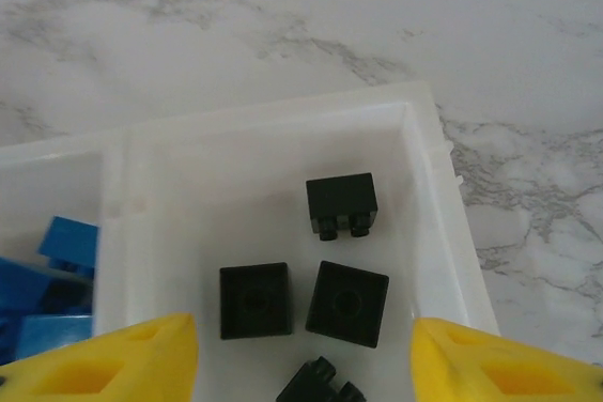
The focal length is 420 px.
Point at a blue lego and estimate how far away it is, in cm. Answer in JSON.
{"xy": [70, 242], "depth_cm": 19.9}
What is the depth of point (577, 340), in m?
0.196
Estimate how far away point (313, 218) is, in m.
0.196
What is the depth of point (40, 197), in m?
0.188
